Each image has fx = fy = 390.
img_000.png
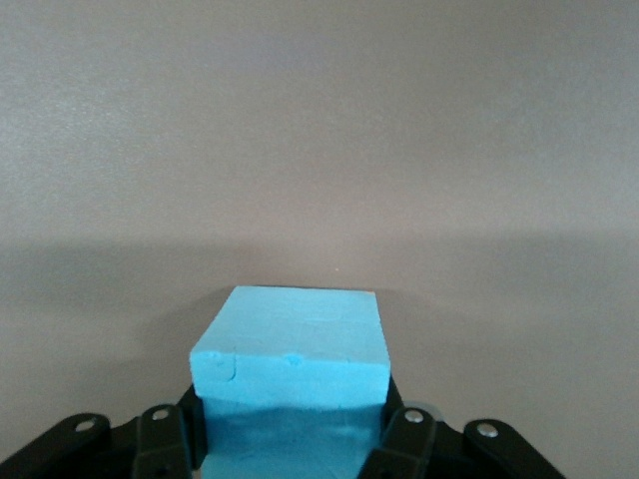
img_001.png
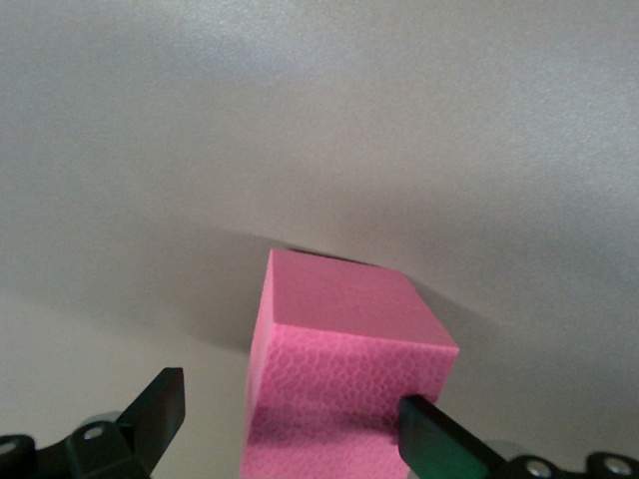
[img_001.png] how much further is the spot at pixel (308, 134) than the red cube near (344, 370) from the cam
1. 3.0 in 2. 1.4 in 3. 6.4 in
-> 2. 1.4 in
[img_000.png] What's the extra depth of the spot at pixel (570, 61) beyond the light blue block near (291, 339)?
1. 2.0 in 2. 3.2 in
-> 1. 2.0 in
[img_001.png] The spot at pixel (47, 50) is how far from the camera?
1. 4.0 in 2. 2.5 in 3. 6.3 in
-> 3. 6.3 in
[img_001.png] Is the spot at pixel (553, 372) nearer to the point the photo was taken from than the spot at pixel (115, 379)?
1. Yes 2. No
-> 1. Yes
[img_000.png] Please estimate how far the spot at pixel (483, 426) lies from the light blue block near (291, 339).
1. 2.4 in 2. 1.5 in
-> 1. 2.4 in
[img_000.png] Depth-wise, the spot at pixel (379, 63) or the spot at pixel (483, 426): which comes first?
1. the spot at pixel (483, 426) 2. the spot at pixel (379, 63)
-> 1. the spot at pixel (483, 426)
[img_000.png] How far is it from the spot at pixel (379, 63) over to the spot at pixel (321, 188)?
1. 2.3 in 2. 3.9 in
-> 1. 2.3 in
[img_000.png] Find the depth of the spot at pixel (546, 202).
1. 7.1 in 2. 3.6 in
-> 1. 7.1 in
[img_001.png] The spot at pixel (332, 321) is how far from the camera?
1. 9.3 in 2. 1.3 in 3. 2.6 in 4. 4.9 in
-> 4. 4.9 in
